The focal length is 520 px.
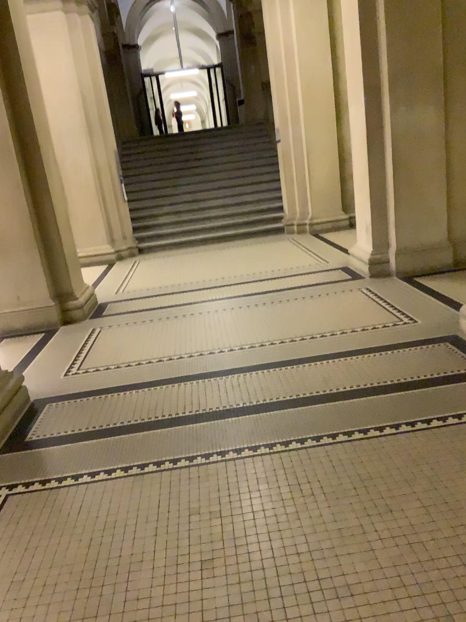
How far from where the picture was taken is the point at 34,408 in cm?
336

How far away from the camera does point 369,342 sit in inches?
146

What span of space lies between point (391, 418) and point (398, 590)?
112 cm

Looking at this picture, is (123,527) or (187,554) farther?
(123,527)

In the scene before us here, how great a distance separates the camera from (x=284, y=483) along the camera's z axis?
226cm

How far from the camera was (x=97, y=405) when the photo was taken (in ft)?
10.8

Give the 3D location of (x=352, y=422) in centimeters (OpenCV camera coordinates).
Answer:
(62, 61, 267)

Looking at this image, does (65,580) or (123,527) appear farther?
(123,527)

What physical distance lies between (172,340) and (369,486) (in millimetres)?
2457

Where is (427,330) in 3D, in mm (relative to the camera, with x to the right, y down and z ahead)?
(1437, 193, 3801)

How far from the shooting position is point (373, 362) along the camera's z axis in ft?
11.0

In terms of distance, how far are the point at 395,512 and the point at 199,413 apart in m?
1.32

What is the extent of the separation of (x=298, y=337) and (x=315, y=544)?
7.29ft

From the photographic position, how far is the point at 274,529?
2.00 metres

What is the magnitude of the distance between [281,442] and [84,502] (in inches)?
38.3

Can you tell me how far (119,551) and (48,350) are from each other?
2.75 metres

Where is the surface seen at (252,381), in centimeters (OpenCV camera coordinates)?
(13, 50, 333)

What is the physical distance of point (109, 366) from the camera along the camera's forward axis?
3.89 meters

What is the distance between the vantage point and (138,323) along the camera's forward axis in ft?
16.1

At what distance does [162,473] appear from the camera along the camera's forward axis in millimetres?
2467
